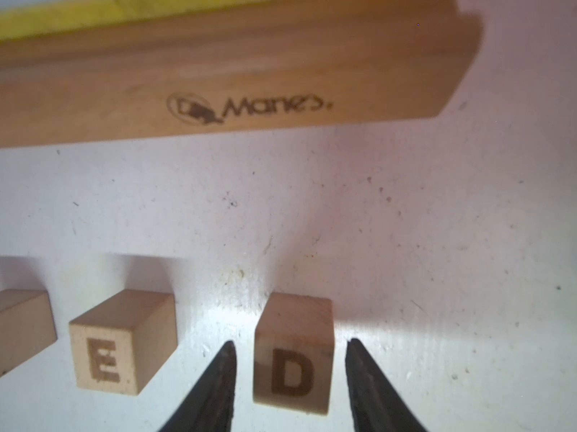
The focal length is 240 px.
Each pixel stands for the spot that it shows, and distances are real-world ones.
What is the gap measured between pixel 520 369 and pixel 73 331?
7.72 inches

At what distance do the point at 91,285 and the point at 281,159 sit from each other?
0.122m

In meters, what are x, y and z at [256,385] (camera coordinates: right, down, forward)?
(-0.012, 0.061, 0.094)

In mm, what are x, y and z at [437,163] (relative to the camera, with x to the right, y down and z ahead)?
(62, -20, 98)

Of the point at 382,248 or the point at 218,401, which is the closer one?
the point at 218,401

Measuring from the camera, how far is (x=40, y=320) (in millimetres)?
137

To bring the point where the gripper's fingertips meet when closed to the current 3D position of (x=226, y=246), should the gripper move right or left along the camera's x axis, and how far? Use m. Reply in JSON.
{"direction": "left", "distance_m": 0.034}

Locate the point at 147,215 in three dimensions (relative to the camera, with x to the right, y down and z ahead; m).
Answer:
(-0.070, 0.000, 0.123)

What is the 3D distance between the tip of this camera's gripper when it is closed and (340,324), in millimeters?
30

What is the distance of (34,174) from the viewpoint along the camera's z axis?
0.423 ft

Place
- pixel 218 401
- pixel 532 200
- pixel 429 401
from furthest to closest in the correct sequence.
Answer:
1. pixel 429 401
2. pixel 532 200
3. pixel 218 401

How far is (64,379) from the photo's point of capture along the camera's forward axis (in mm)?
150

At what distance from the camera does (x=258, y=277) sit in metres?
0.119

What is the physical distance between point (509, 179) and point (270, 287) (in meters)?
0.111

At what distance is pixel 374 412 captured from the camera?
2.61 inches

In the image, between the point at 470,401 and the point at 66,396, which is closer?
the point at 470,401

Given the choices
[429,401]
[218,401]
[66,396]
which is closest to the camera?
[218,401]

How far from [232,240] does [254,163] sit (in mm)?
36

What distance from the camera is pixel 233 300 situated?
4.85 inches

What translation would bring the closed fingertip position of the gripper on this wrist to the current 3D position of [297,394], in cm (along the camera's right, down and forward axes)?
(0.0, 1.3, -0.3)

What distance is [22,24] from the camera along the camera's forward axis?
63 mm

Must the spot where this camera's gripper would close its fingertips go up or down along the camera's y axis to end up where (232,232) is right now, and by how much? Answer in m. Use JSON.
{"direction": "up", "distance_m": 0.043}

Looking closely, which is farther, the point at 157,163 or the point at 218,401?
the point at 157,163

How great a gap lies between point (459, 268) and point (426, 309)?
0.074 ft

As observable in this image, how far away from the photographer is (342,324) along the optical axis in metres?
0.116

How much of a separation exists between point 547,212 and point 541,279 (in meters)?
0.027

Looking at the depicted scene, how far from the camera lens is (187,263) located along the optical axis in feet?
0.406
